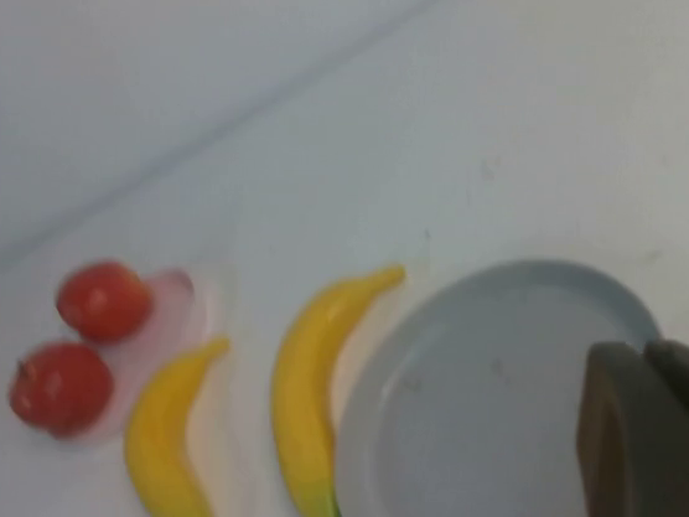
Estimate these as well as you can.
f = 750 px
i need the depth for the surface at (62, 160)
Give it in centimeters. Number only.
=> 90.4
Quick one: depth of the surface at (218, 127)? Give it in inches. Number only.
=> 33.5
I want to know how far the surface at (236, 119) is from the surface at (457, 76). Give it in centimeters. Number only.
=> 29.4
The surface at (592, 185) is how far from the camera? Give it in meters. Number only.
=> 0.463
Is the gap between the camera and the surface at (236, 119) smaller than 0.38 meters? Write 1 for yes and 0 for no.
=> 0
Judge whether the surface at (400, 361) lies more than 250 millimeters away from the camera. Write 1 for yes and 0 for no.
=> 1
